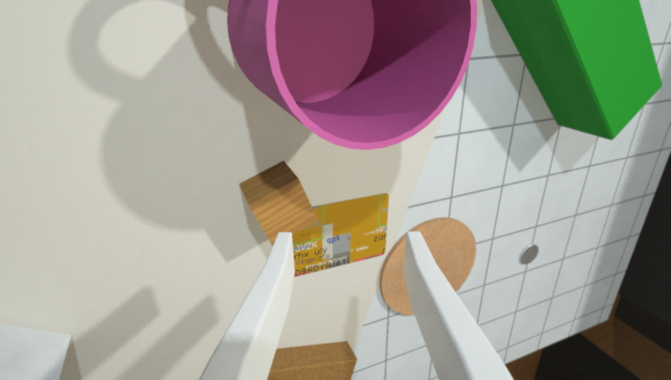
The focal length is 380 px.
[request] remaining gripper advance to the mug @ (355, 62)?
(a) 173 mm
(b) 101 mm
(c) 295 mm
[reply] b
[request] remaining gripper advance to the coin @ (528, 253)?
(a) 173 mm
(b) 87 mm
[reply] a
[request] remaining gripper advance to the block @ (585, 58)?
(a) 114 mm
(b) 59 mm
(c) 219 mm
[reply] a
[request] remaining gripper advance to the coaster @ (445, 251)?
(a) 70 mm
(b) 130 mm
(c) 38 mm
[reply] b
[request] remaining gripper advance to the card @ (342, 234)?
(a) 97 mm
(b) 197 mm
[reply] a
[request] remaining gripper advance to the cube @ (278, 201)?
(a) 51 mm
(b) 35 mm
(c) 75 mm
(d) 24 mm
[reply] a
